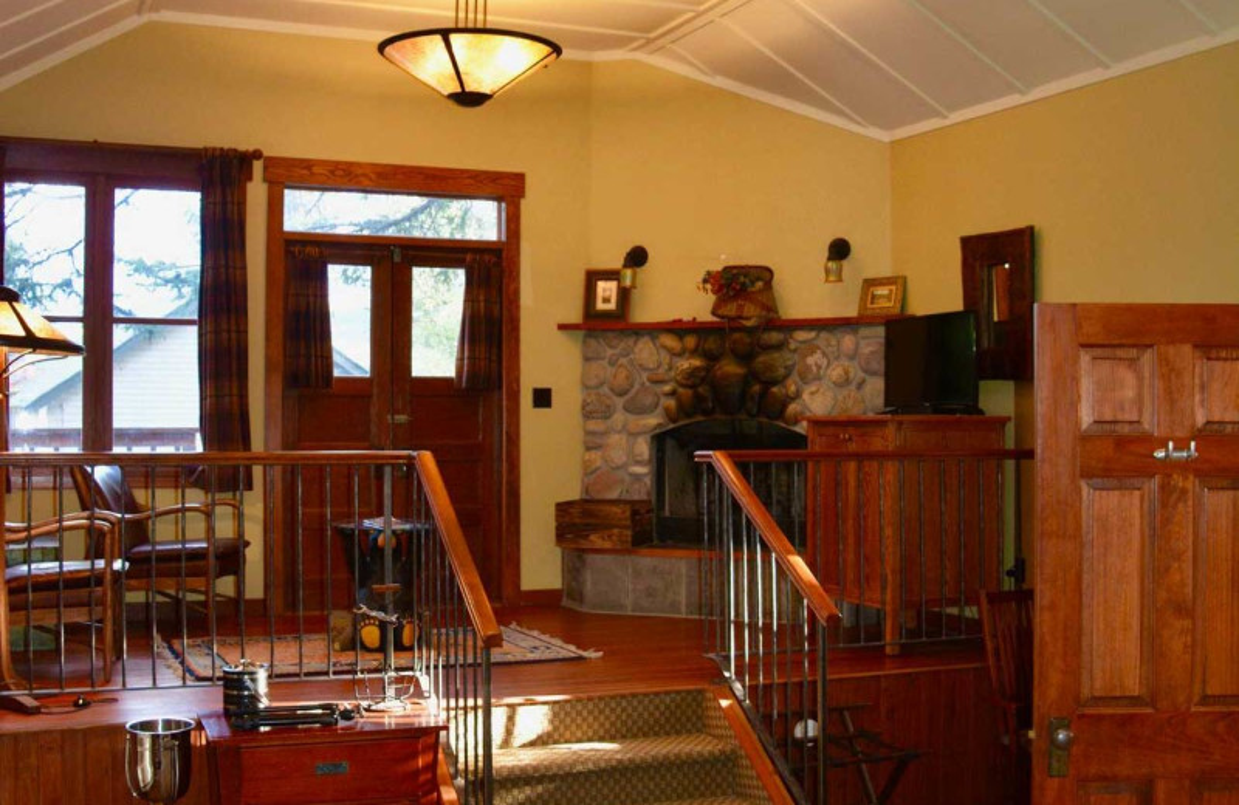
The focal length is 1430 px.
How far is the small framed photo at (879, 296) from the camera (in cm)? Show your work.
Edges: (859, 297), (906, 296)
Real span ~ 26.0 cm
Span in the image = sqrt((906 - 859)**2 + (297 - 296)**2) = 47 px
Distance from the camera = focal length * real span / span in the image = 1430 * 26.0 / 47 = 791.1 cm
